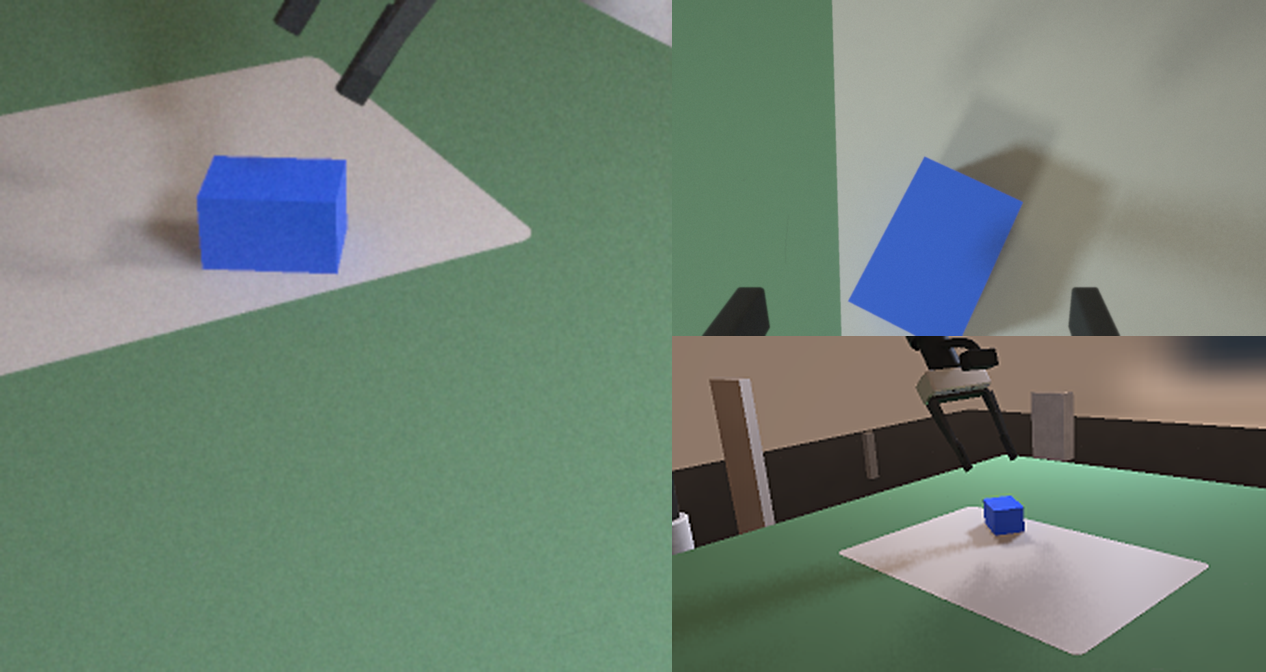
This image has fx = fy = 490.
point (x=710, y=25) distance to camera	9.9 inches
point (x=1235, y=120)-the block near (x=936, y=253) closer to camera	the block near (x=936, y=253)
point (x=1146, y=207) range from camera	9.0 inches
Distance (the block near (x=936, y=253), point (x=1044, y=151))	3.2 inches
